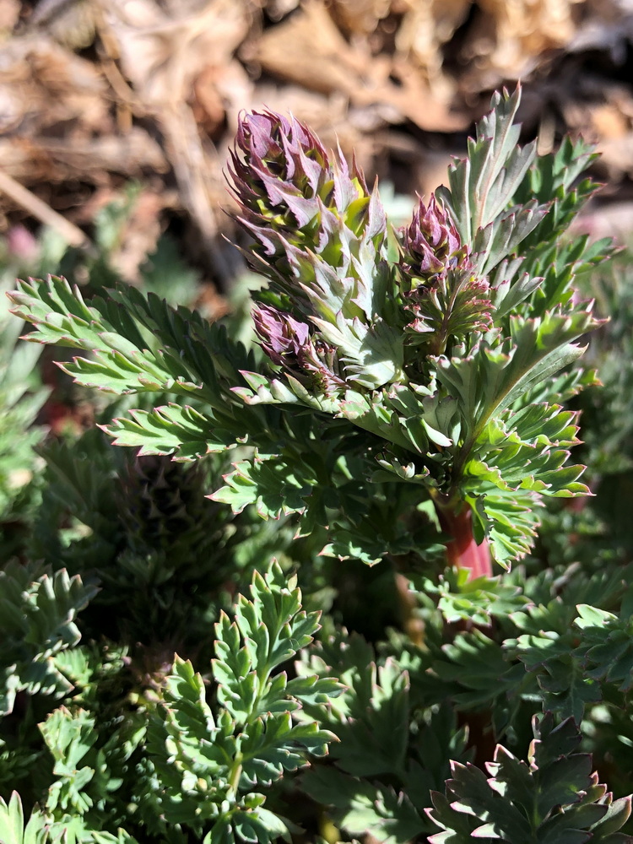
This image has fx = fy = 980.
Tell me if the reddish stem @ (465, 543) is beyond 12 cm from the camera.

Yes.

Tell me if the flower bud cluster @ (440, 281) is beyond 22 cm from the camera.

No.

Tell me if the corydalis speciosa specimen @ (371, 347) is beyond 9 cm from the camera.

Yes.

Tell me if the emerging flower spike @ (319, 246) is beyond 29 cm from the camera.

No.

